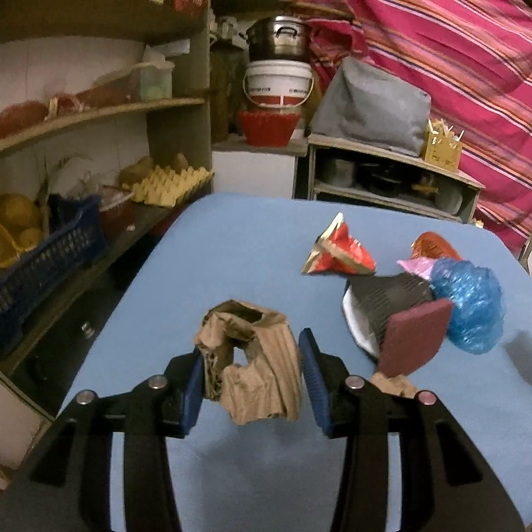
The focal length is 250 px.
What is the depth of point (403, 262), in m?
0.253
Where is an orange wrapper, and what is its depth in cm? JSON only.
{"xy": [434, 245], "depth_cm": 27.6}
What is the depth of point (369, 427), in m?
0.052
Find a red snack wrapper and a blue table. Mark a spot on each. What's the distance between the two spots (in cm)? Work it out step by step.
Red snack wrapper: pixel (338, 253), depth ≈ 27.0 cm
Blue table: pixel (213, 253), depth ≈ 33.1 cm
Offset across the image ≈ 14.9 cm
Depth offset = 33.1 − 27.0 = 6.1 cm
Total distance = √(offset across the image² + depth offset²) = √(14.9² + 6.1²) = 16.1 cm
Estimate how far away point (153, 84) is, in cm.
51.3
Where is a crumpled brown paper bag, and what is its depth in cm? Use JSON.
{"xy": [254, 364], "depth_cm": 9.3}
